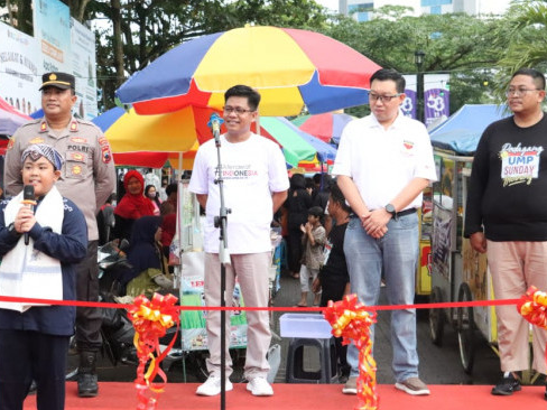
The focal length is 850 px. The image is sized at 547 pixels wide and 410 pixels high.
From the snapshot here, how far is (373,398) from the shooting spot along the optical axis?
3944 millimetres

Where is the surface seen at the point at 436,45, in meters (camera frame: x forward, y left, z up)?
(37.76, -7.17, 7.04)

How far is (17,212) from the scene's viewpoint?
4141mm

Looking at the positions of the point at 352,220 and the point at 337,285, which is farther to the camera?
the point at 337,285

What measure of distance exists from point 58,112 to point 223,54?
1.84m

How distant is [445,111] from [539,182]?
20.0 meters

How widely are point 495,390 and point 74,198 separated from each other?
9.63 ft

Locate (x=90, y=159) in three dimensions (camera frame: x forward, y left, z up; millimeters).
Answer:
(5372, 1172, 290)

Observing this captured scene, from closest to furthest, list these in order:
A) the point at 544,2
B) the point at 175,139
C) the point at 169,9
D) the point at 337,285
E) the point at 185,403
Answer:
1. the point at 185,403
2. the point at 337,285
3. the point at 175,139
4. the point at 544,2
5. the point at 169,9

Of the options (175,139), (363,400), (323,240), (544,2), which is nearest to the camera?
(363,400)

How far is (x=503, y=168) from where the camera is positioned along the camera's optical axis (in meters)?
5.34

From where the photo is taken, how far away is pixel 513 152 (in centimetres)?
532

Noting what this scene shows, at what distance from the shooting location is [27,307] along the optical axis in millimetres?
4174

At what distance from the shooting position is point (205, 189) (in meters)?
5.49

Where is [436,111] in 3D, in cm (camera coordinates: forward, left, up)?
(2475, -470, 270)

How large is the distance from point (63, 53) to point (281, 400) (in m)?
13.2

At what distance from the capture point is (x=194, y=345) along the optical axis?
6396 millimetres

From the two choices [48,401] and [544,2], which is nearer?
[48,401]

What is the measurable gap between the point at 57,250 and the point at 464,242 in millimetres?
4723

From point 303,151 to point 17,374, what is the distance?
33.5ft

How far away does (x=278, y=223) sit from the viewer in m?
15.1

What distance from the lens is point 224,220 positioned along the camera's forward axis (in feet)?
13.9

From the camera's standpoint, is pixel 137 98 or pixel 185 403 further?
pixel 137 98
